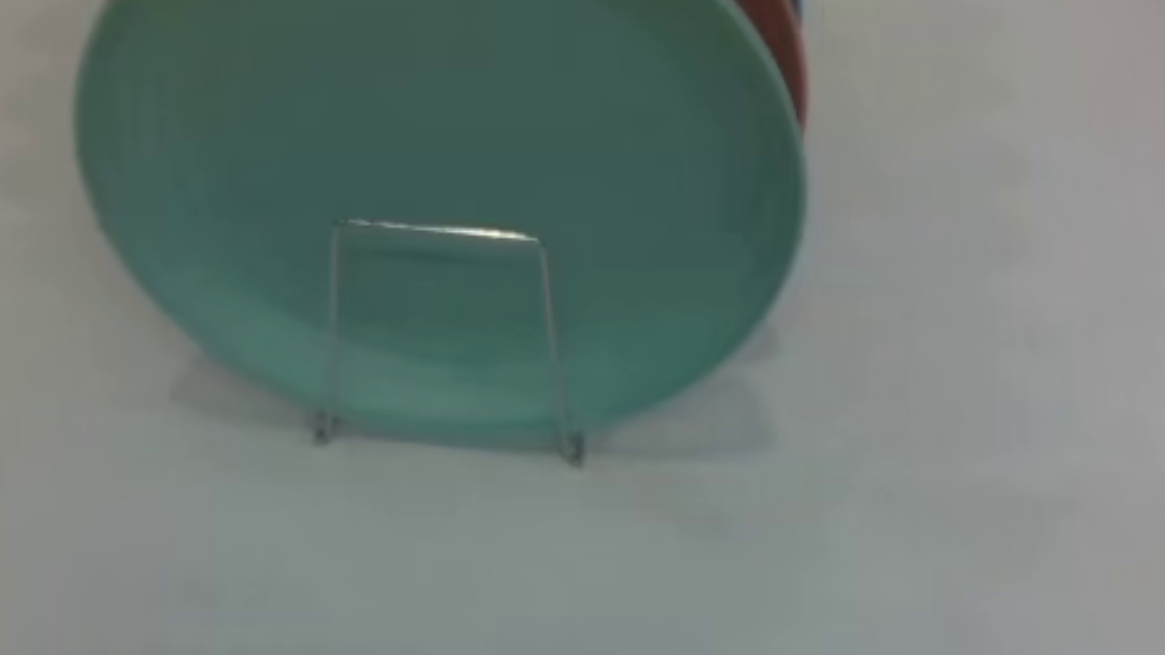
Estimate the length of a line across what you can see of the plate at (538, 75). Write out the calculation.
Real size ≈ 20.0 cm
Edge pixels: (85, 176), (802, 176)
Apparent size = 802 − 85 = 717 px
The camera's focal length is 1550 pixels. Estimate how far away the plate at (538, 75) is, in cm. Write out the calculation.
Distance = focal length × real size ÷ apparent size = 1550 × 20.0 ÷ 717 = 43.2 cm
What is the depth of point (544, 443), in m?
0.52
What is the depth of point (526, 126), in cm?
42.9
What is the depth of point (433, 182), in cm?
44.8
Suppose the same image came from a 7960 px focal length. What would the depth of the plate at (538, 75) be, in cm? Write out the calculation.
Distance = focal length × real size ÷ apparent size = 7960 × 20.0 ÷ 717 = 222.0 cm
